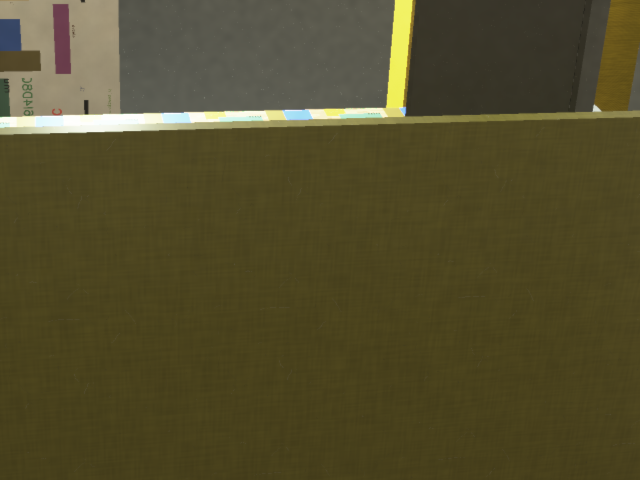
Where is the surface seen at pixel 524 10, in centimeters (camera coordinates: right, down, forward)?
(29.0, -32.6, 181.5)

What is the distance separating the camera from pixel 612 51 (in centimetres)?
364.4

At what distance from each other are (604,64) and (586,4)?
1939mm

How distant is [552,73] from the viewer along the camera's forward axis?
1.836 meters

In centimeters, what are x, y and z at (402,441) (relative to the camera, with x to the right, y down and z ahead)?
(10.7, 26.1, 165.7)

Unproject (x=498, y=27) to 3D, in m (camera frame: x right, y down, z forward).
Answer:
(0.257, -0.306, 1.840)

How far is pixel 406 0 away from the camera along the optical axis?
3.505 meters

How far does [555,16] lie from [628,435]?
1.937ft

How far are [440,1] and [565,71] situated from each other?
208 mm

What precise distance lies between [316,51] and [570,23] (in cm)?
371.7

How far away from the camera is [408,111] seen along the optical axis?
195.6cm

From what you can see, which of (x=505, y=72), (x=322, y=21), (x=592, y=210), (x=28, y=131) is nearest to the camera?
(x=28, y=131)

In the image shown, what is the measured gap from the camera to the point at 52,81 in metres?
3.334

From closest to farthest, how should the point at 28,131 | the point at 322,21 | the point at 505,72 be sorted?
the point at 28,131 < the point at 505,72 < the point at 322,21

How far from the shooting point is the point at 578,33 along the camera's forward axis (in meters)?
1.797

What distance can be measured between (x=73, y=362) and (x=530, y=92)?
0.783 meters

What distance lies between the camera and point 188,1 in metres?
5.993

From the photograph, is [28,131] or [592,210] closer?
[28,131]

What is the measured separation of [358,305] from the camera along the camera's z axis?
154.6cm

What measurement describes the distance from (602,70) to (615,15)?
0.536 ft

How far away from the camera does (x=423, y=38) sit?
189.3 centimetres
